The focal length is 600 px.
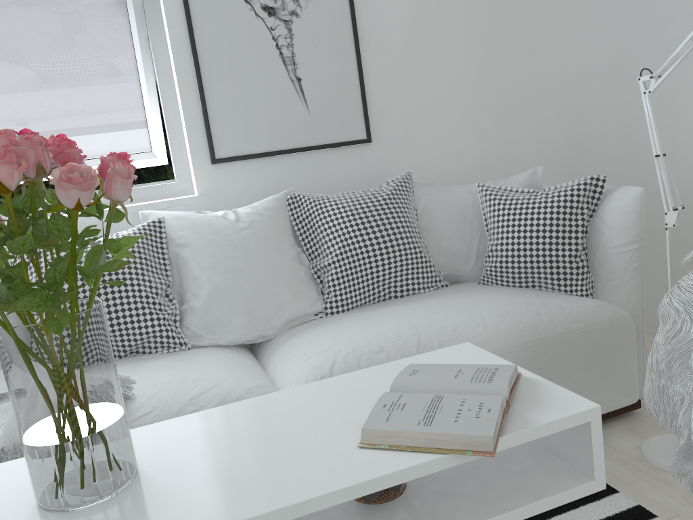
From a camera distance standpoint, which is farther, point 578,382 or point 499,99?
point 499,99

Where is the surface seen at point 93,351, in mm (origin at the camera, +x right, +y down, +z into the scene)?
(-398, 143, 945)

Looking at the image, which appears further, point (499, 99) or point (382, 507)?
point (499, 99)

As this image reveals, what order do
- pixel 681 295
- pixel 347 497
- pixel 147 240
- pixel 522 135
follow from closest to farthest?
pixel 347 497
pixel 681 295
pixel 147 240
pixel 522 135

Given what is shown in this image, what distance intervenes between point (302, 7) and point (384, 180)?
822 mm

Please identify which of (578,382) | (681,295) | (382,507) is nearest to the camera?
(382,507)

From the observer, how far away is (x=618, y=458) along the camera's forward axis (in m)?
1.80

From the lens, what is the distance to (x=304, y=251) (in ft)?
7.31

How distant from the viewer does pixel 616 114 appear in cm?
283

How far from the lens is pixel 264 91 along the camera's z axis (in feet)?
8.30

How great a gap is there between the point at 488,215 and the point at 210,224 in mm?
1002

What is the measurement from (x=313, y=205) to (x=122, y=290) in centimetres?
74

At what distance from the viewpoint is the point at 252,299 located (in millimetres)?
2014

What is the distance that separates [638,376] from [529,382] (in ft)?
3.50

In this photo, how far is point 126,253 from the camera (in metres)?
1.05

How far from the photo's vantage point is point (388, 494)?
112 centimetres

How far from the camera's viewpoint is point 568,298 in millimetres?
2007

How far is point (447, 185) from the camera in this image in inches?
95.7

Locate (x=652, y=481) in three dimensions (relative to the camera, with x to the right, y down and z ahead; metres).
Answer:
(0.85, 0.62, 1.67)

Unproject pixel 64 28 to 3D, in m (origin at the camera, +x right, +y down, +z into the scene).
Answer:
(-1.16, -0.95, 2.46)

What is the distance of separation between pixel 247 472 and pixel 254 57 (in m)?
1.94

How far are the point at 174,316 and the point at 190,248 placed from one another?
244mm

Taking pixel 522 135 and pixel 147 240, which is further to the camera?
pixel 522 135
